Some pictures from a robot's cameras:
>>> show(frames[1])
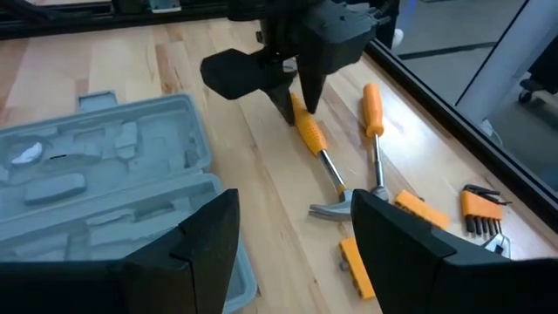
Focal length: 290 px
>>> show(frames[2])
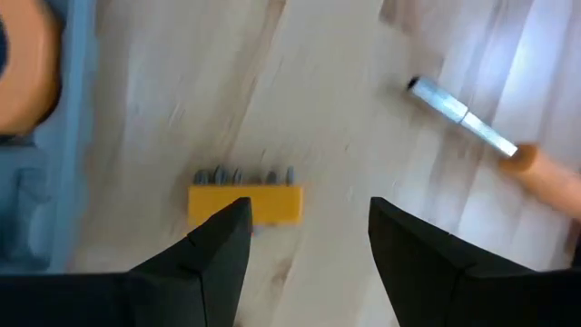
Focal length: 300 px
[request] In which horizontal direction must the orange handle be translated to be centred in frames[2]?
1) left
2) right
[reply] 1) left
